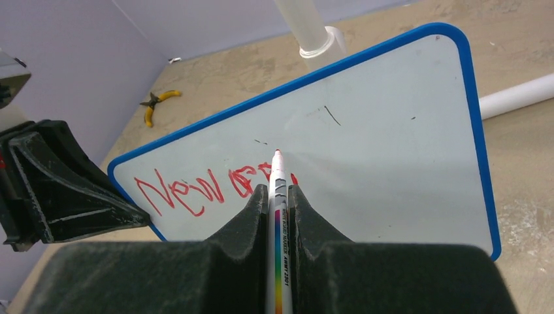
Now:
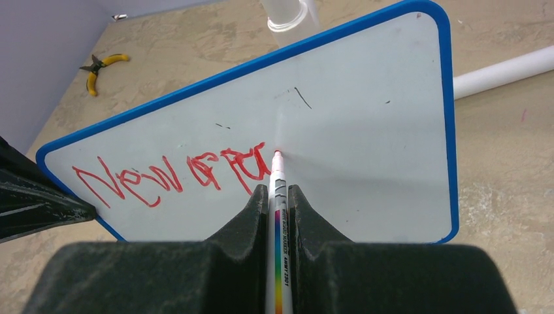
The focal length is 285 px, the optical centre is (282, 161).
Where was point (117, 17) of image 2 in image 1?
[172, 61]
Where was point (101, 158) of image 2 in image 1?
[157, 170]
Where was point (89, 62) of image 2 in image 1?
[147, 98]
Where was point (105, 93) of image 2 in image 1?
[159, 124]
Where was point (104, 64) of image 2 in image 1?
[159, 99]
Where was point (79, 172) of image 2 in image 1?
[139, 182]
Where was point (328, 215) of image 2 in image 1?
[359, 227]
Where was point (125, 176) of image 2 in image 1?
[176, 187]
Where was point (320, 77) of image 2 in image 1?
[344, 94]
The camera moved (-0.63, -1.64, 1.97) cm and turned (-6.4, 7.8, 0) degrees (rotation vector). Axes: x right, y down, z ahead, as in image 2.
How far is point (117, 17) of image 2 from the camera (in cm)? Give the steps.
Same point in image 1: (172, 61)
Lens distortion: small
With the camera's turn undone = (172, 61) rotated by (6.4, -7.8, 0) degrees = (118, 15)
Parallax in y = 15 - 17 = -2 px, too small to triangulate
Depth by eye: about 77.6 cm
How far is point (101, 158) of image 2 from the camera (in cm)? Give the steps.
Same point in image 1: (157, 170)
Lens distortion: small
With the camera's turn undone = (157, 170) rotated by (6.4, -7.8, 0) degrees = (107, 138)
Parallax in y = 138 - 158 = -20 px
Pixels from centre = 138 - 161 = -23 px
Depth = (focal length * move down - pixels from centre * move ahead) / parallax = (285 * (-1.64) - (-23) * 1.97) / (-20) = (-467.4 - (-45.31)) / (-20) = -422.09 / (-20) = 21.1 cm
